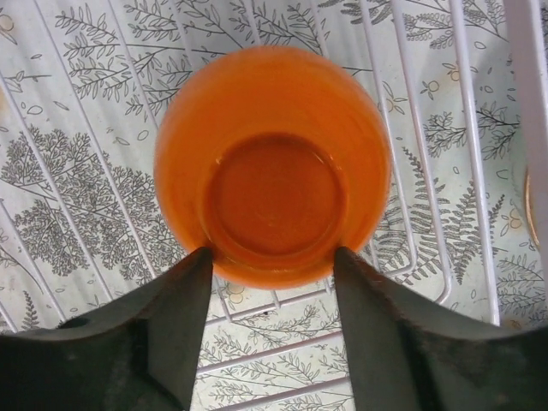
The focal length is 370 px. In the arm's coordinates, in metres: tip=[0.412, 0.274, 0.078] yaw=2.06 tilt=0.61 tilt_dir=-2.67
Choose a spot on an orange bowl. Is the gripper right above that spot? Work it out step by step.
Orange bowl: pixel (274, 162)
Spot straight below the gripper: (272, 255)
Gap right in the picture ~ 0.001 m
Gap up in the picture ~ 0.039 m
Picture right, in the arm's axes = (cos(yaw), sin(yaw)) = (cos(2.06), sin(2.06)) = (-0.470, 0.883)
Picture up, in the arm's axes = (-sin(yaw), cos(yaw)) = (-0.883, -0.470)
Move = gap right * picture right + gap up * picture up = 0.001 * (-0.470, 0.883) + 0.039 * (-0.883, -0.470) = (-0.035, -0.017) m
Target = tip + move = (0.412, 0.274) + (-0.035, -0.017) = (0.377, 0.257) m
Length of the move = sqrt((-0.035)**2 + (-0.017)**2) = 0.039 m
Lined up (within 0.02 m)? 0.039 >= 0.02, so no
